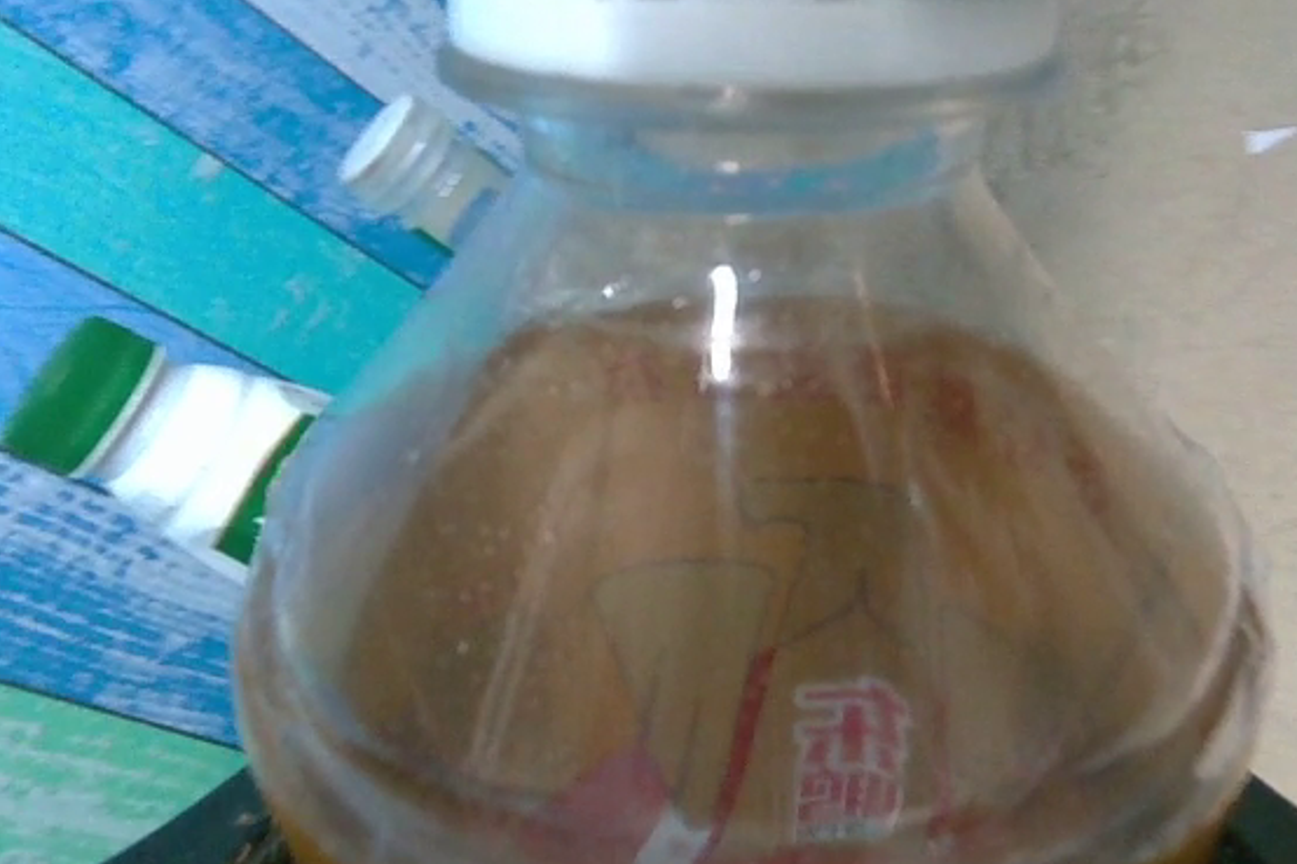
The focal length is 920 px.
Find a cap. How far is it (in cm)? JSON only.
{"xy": [87, 389], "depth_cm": 22.7}
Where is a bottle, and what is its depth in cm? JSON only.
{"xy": [186, 441], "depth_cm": 23.8}
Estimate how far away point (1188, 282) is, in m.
0.260
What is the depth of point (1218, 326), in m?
0.246
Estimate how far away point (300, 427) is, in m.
0.256
